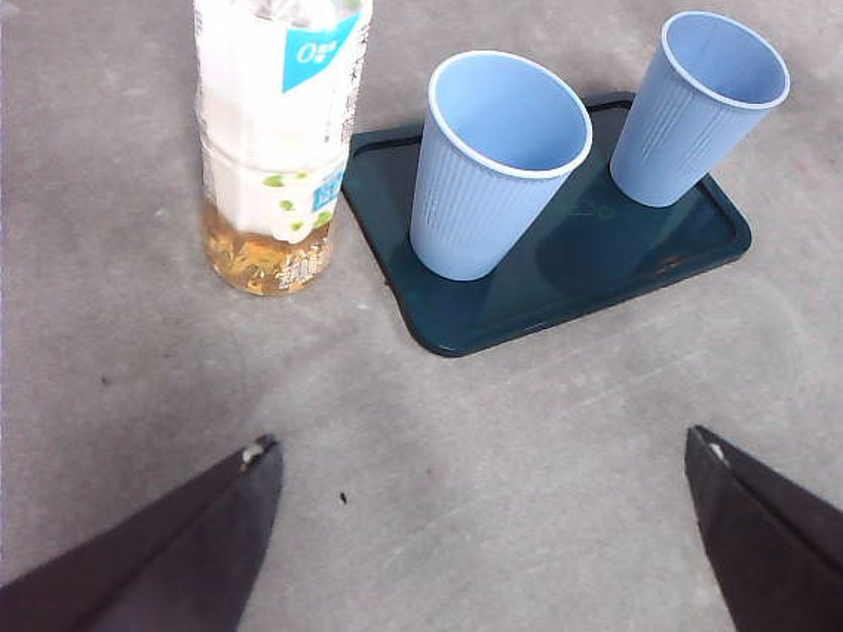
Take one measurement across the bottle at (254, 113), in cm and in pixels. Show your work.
Physical size: about 6.0 cm
Endpoints: (198, 113), (353, 113)
Size in the image = 353 - 198 = 155 px
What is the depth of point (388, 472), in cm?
32.7
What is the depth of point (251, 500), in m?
0.107
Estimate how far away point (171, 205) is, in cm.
37.1
